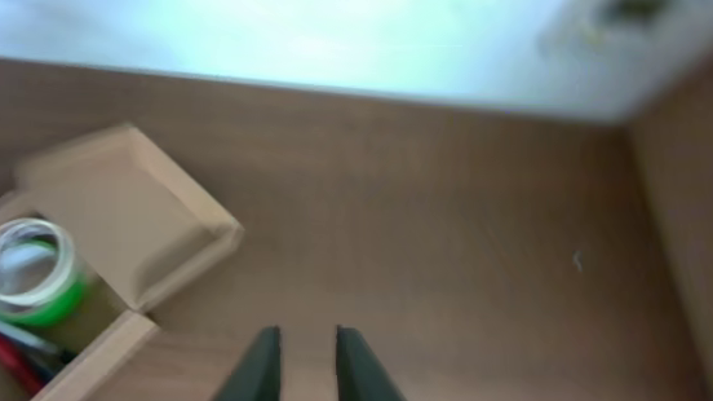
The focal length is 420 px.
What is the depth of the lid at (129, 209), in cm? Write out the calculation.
Physical span ≈ 23.2 cm
Opposite edges: (67, 145), (193, 275)
Span in the image = √((193 − 67)² + (275 − 145)²) = 181 px
Depth = focal length × physical span ÷ span in the image = 420 × 23.2 ÷ 181 = 53.8 cm
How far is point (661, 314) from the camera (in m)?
0.556
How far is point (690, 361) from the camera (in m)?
0.534
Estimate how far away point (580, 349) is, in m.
0.527
